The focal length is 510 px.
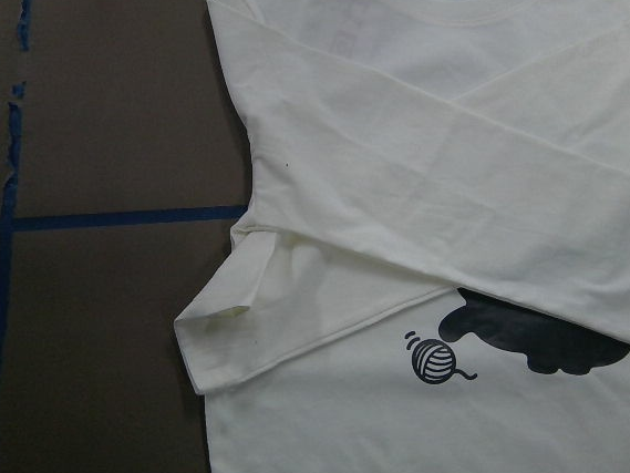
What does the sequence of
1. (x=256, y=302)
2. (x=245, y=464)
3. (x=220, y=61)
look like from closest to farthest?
(x=245, y=464), (x=256, y=302), (x=220, y=61)

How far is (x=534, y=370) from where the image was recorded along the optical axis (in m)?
0.37

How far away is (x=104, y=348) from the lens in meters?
0.35

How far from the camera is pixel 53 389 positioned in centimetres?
34.4

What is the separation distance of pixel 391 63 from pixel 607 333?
26.8 cm

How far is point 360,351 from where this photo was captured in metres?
0.36

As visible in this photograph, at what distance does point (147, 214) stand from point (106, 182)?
0.04 metres

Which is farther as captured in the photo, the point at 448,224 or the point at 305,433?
the point at 448,224

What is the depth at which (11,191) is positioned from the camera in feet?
1.24

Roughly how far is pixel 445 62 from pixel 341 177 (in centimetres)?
13.8

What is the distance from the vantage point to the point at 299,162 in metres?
0.40

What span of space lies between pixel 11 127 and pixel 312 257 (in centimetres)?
24.9

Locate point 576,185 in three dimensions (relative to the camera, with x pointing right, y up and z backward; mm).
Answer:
(206, 40, -404)

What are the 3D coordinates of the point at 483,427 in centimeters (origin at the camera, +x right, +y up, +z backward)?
(11.5, -13.1, -35.2)

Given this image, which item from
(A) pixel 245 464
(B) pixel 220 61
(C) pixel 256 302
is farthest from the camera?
(B) pixel 220 61

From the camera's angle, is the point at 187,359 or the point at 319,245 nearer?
the point at 187,359

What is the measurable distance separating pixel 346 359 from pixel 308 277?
64 mm

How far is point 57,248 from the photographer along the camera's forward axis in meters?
0.37

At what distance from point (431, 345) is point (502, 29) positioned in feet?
0.92

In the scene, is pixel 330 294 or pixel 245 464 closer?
pixel 245 464

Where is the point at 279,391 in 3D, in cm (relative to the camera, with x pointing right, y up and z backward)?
(-2.4, -10.6, -35.3)

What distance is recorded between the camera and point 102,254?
0.37 meters

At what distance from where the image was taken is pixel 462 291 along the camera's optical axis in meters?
0.38
